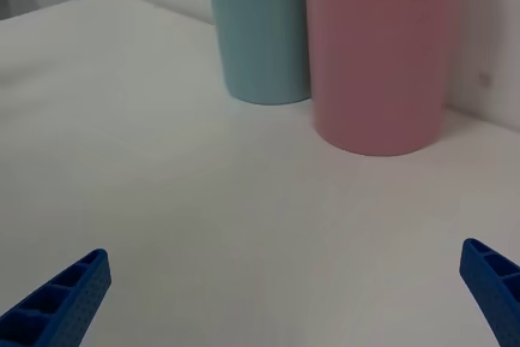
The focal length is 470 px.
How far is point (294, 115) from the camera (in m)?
0.581
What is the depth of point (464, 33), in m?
0.527
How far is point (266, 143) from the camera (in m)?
0.534
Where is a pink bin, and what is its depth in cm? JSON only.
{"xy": [384, 10], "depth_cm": 41.6}
